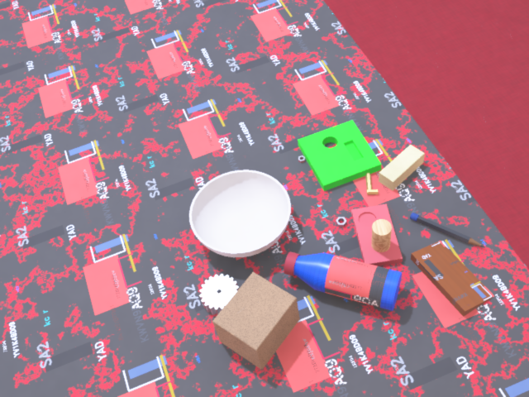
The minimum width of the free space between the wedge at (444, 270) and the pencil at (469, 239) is 1.1 centimeters.
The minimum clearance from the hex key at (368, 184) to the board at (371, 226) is 2.3 centimeters.
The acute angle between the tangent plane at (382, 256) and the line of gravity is 88 degrees.
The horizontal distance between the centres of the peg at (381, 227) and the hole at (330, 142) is 19.5 centimeters.
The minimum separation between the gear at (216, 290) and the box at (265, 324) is 1.2 centimeters.
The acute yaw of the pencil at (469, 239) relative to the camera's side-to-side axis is 33 degrees.
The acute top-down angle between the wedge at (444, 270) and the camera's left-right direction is 59 degrees.
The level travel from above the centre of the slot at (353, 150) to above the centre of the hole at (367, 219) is 12.5 centimeters.
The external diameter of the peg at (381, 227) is 2.5 centimeters.
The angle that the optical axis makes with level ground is 53 degrees.
